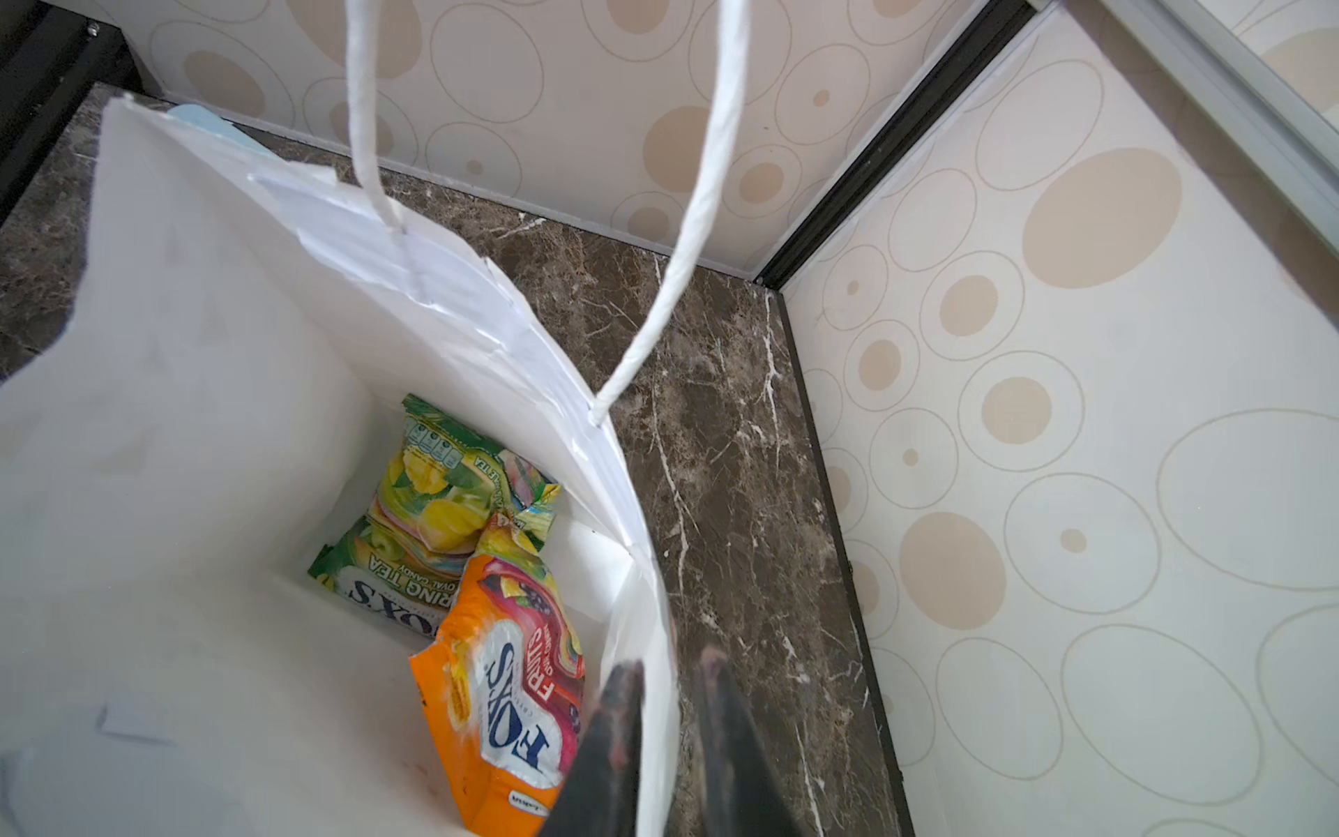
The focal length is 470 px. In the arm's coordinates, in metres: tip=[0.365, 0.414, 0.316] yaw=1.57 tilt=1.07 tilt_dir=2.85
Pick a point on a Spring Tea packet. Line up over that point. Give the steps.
Spring Tea packet: at (453, 480)
Going straight down, the gripper lands at: (501, 697)
Gap right in the picture ~ -0.039 m
Gap up in the picture ~ 0.110 m
Picture right, in the arm's axes = (cos(yaw), sin(yaw)) = (cos(1.57), sin(1.57)) = (0.001, 1.000)
Picture up, in the arm's axes = (-sin(yaw), cos(yaw)) = (-1.000, 0.001)
Move = gap right * picture right + gap up * picture up = -0.039 * (0.001, 1.000) + 0.110 * (-1.000, 0.001) = (-0.110, -0.039) m
Goal = tip + move = (0.365, 0.414) + (-0.110, -0.039) = (0.255, 0.375) m
Distance to move = sqrt((-0.110)**2 + (-0.039)**2) = 0.117 m
Lined up to begin with (within 0.02 m)? 0.117 >= 0.02, so no
